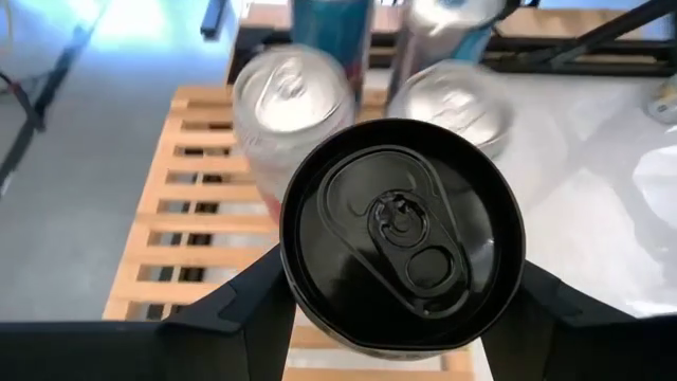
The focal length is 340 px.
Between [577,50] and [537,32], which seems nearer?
[577,50]

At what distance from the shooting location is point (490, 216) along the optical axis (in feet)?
0.260

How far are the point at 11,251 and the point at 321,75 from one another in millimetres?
1686

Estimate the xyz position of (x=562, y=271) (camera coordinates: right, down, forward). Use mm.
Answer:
(274, 96, 422)

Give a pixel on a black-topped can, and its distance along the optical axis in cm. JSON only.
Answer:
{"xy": [402, 249], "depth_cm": 7.4}

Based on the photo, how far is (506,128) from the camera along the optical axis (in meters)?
0.162

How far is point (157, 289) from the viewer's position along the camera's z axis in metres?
0.241

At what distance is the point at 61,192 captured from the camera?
1.394 metres

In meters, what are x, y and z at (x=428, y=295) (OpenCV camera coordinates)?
(0.018, 0.021, 0.072)

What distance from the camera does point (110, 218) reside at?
1345mm

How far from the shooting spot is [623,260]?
0.429 metres

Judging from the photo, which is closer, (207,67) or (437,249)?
(437,249)

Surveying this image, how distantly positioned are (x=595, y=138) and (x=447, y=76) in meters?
0.480

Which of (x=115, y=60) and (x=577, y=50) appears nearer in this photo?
(x=577, y=50)

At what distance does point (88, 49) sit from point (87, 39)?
78 millimetres

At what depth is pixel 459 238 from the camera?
3.01 inches

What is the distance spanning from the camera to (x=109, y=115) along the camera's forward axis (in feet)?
5.173

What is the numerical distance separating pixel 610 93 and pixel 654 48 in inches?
4.95
